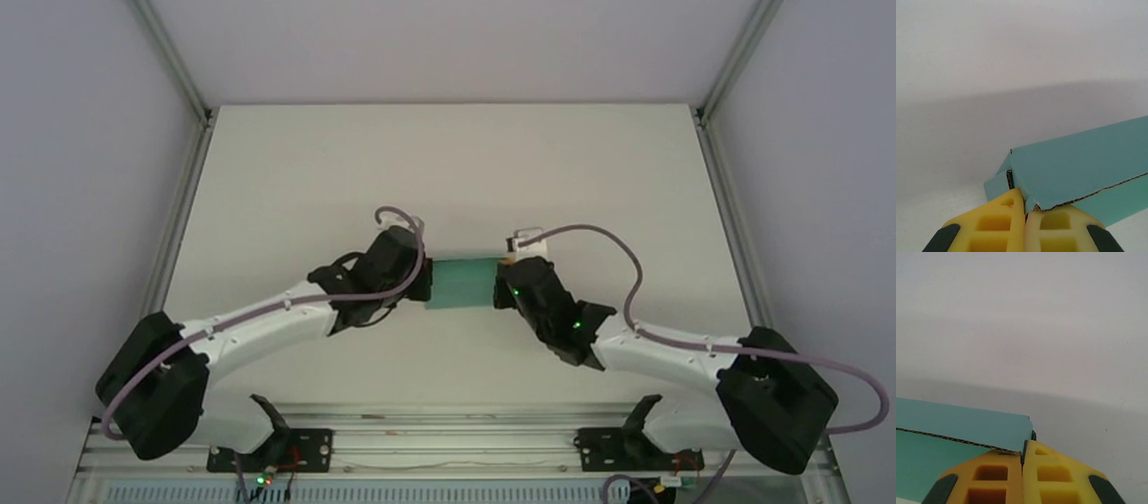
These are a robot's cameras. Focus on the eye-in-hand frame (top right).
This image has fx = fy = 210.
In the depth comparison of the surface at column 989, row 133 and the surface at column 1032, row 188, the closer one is the surface at column 1032, row 188.
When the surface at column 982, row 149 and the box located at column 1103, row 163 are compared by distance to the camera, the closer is the box located at column 1103, row 163.
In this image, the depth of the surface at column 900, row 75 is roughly 18.8 cm.
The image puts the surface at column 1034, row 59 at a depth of 23.2 cm.
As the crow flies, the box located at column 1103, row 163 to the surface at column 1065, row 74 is 16.1 cm.
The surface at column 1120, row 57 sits 27.0 cm from the camera.
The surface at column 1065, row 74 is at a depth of 23.9 cm.
